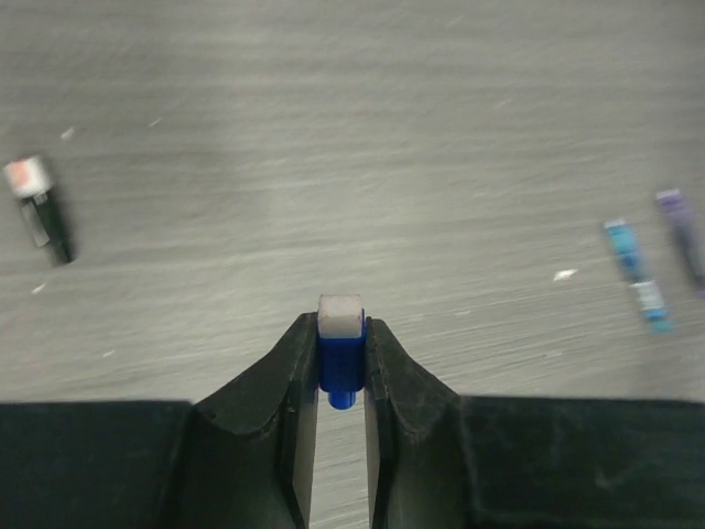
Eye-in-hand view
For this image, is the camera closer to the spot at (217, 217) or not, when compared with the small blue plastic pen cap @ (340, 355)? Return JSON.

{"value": false}

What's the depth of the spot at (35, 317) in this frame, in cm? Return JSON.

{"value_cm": 22.3}

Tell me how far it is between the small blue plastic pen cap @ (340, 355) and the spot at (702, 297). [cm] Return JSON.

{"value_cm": 40.8}

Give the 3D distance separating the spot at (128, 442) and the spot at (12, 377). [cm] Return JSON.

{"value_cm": 25.0}

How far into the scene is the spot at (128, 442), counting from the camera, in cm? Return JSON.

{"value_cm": 3.2}

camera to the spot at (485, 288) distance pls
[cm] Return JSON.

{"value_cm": 31.5}

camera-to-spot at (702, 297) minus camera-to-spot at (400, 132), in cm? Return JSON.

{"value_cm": 14.2}

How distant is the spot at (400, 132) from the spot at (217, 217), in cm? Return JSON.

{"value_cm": 10.8}

